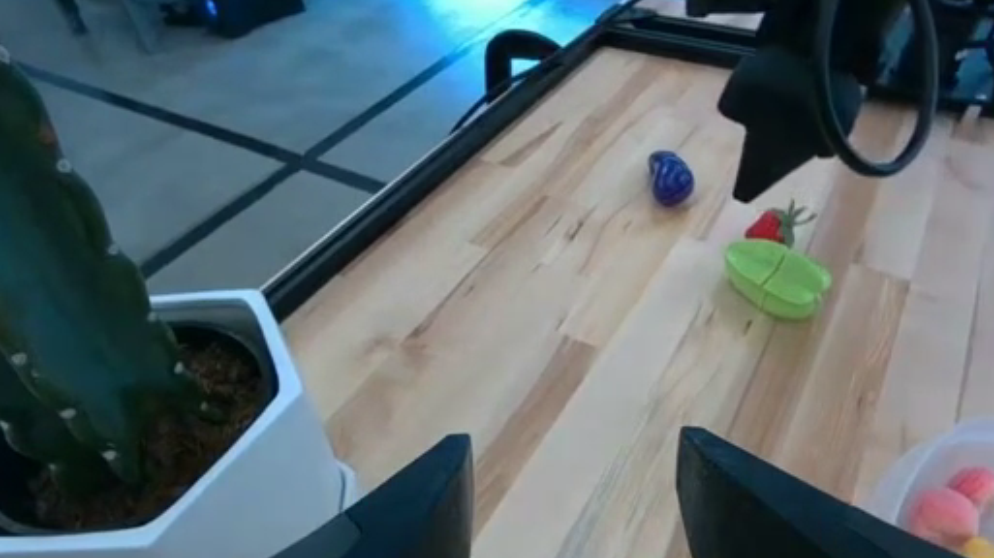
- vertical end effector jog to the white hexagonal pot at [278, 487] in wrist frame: down: 8.9 cm
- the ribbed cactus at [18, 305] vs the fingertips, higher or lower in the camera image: higher
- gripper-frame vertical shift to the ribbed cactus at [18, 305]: up: 0.5 cm
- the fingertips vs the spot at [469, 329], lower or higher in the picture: lower
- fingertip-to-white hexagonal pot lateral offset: left: 11.0 cm
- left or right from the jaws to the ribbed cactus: left
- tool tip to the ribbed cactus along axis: 7.8 cm
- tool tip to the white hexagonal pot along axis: 13.1 cm
